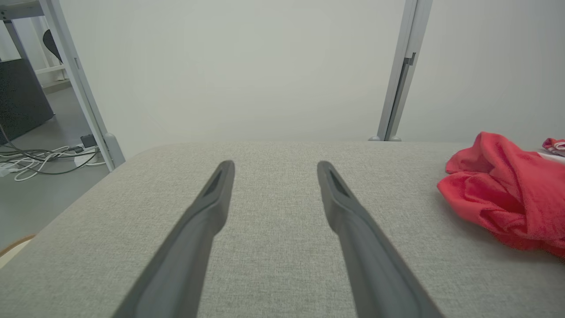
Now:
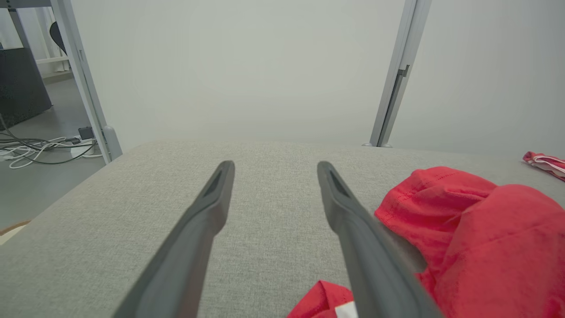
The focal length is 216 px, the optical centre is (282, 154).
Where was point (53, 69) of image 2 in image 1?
[54, 78]
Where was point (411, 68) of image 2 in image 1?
[417, 57]
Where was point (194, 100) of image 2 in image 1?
[193, 102]
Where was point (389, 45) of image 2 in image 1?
[394, 33]
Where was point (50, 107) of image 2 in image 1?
[52, 116]
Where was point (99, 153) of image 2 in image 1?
[103, 161]
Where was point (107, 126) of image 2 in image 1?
[108, 133]
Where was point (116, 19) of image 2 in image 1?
[109, 24]
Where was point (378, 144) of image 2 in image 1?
[386, 137]
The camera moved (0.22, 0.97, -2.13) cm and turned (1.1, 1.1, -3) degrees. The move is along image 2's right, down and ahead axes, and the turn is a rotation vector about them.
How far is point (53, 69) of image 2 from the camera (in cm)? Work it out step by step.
Match in image 1: (54, 78)
Lens distortion: too large to triangulate
Estimated depth: about 231.1 cm
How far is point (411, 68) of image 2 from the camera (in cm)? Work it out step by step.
Match in image 1: (417, 57)
Lens distortion: small
Without the rotation = (417, 57) rotated by (-1.1, -1.1, 3) degrees = (415, 70)
Parallax in x = 415 - 411 = 4 px, too small to triangulate
Estimated depth: about 62.6 cm
